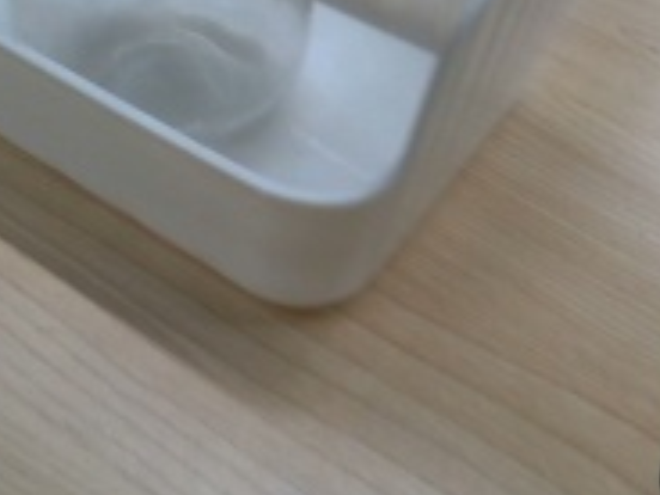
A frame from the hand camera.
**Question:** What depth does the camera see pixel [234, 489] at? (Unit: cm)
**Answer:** I'd estimate 16.3 centimeters.

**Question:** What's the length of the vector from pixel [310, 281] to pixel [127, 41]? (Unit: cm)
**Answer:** roughly 6.9 centimeters

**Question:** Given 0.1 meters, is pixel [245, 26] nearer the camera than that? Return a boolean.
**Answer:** false

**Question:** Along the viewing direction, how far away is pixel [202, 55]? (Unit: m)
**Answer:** Pixel [202, 55] sits about 0.186 meters away.

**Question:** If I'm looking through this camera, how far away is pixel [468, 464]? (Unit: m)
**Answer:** I'd say 0.175 meters.

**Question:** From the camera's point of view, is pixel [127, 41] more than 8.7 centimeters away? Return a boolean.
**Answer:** true

